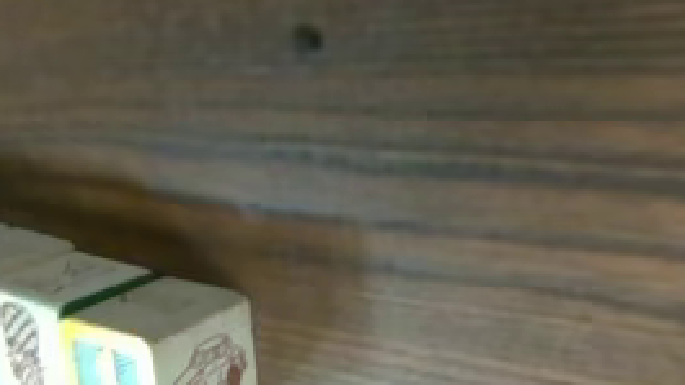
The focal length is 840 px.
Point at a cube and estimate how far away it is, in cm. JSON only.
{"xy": [161, 344], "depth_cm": 16.6}
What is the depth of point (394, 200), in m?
0.155
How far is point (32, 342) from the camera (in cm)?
19.1
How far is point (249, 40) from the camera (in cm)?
16.6
